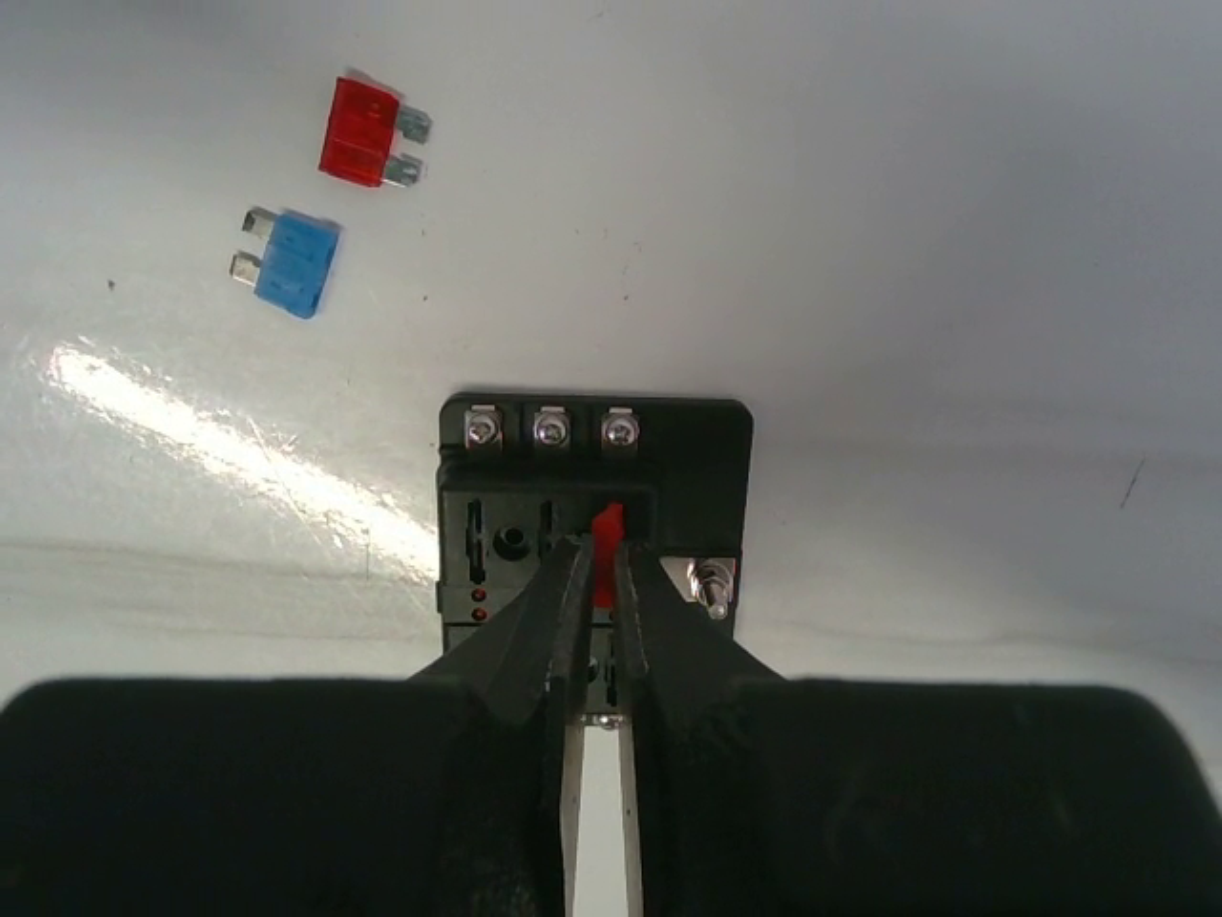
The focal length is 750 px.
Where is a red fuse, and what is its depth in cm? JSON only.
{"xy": [367, 119], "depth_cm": 15.0}
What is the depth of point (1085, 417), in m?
0.177
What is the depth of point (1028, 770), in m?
0.032
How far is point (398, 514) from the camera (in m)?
0.179
